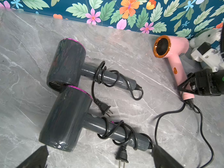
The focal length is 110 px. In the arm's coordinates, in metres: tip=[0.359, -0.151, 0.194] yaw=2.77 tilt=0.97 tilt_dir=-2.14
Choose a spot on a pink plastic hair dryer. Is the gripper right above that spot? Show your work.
Pink plastic hair dryer: at (175, 49)
Spot straight below the gripper: (81, 150)
Error right in the picture: about 0.302 m
Error up in the picture: about 0.298 m
Picture right, in the arm's axes = (cos(yaw), sin(yaw)) = (cos(2.77), sin(2.77)) = (-0.932, 0.363)
Picture up, in the arm's axes = (-sin(yaw), cos(yaw)) = (-0.363, -0.932)
Move = error right * picture right + error up * picture up = 0.302 * (-0.932, 0.363) + 0.298 * (-0.363, -0.932) = (-0.390, -0.168) m
Goal = tip + move = (0.359, -0.151) + (-0.390, -0.168) = (-0.031, -0.319) m
Length of the move = sqrt((-0.390)^2 + (-0.168)^2) = 0.425 m
Lined up (within 0.02 m)? 0.425 >= 0.02, so no
